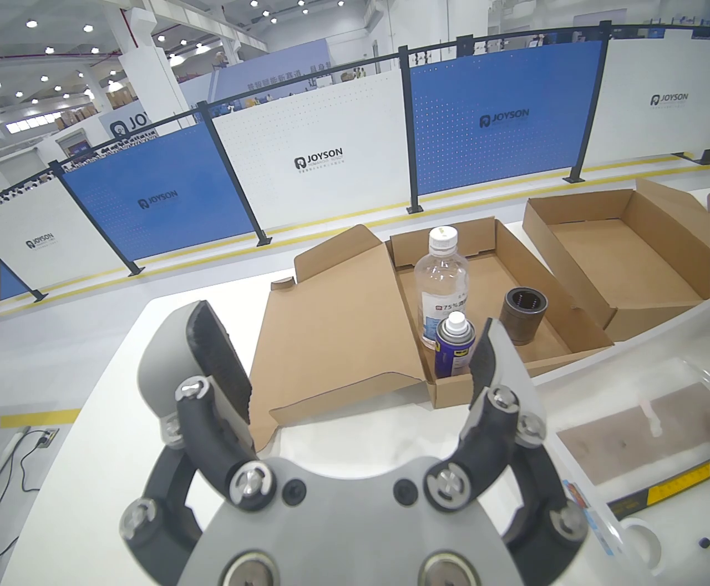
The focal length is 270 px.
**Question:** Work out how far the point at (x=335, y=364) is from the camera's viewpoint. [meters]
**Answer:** about 0.373 m

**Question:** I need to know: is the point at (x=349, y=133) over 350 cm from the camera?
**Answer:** no

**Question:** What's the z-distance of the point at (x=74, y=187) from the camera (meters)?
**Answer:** about 2.107 m

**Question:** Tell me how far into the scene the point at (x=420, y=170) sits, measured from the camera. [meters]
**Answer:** about 2.240 m

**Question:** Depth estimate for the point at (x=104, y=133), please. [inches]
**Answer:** about 84.1 in

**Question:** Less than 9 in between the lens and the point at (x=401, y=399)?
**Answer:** no

